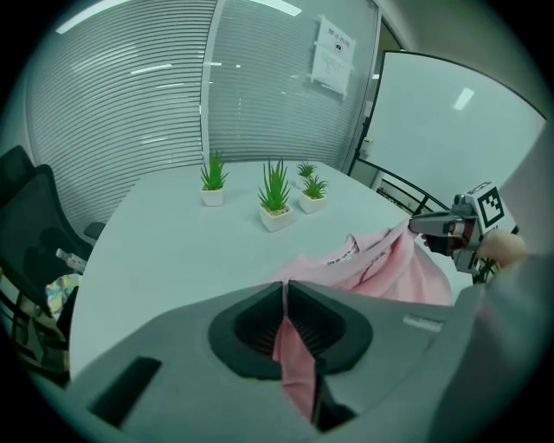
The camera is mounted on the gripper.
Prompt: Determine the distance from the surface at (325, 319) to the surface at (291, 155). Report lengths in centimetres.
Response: 87.5 cm

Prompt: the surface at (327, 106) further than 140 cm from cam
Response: no

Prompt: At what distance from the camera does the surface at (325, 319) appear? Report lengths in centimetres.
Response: 6.4 cm

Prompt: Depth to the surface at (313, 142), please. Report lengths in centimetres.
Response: 81.1 cm

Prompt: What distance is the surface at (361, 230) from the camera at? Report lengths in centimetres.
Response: 29.7 cm

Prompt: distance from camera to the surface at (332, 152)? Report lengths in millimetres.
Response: 948 mm

